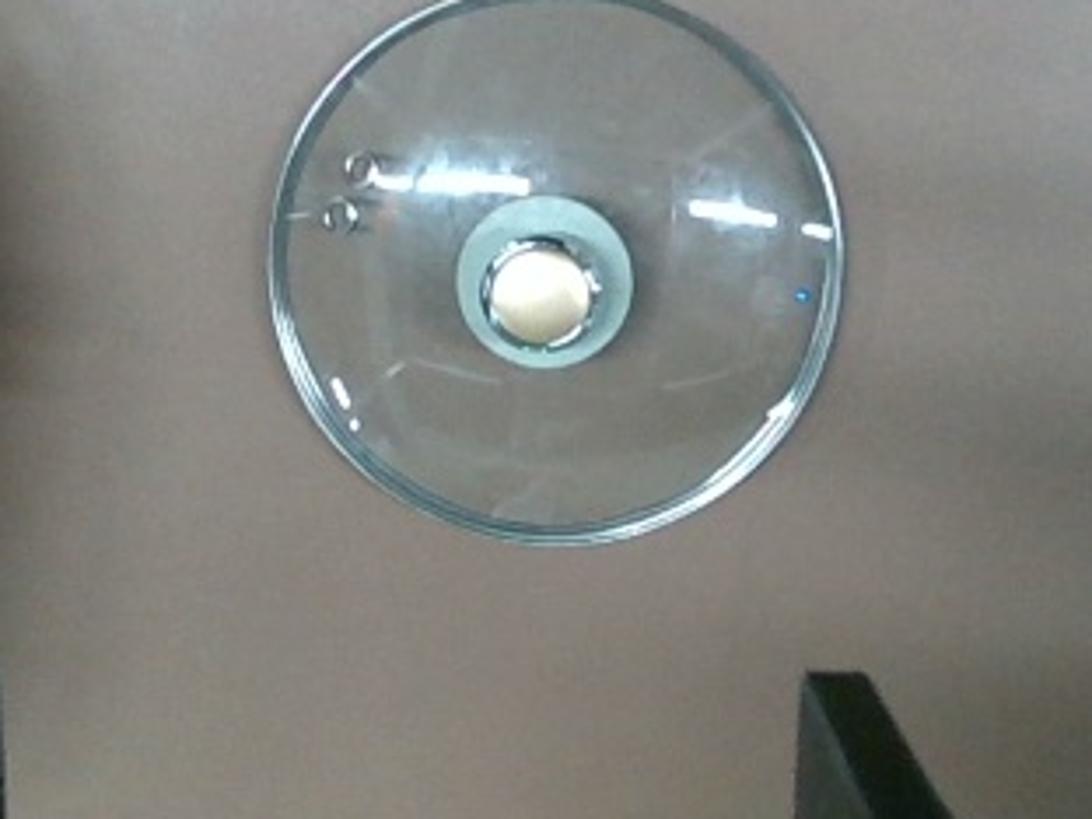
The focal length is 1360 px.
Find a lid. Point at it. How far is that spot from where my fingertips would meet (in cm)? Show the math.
Where the fingertips would meet: pixel (401, 745), depth: about 16.4 cm
Lid: pixel (558, 260), depth: about 51.5 cm
Ahead = object depth - fingertip depth = 51.5 - 16.4 = 35.1 cm
Right of the fingertips: about 3.7 cm
Down from the fingertips: about -5.1 cm
Total distance = sqrt(ahead^2 + right^2 + down^2) = sqrt(35.1^2 + 3.7^2 + (-5.1)^2) = 35.7 cm
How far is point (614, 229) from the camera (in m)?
0.572
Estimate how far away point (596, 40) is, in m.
0.562
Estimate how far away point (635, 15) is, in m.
0.560
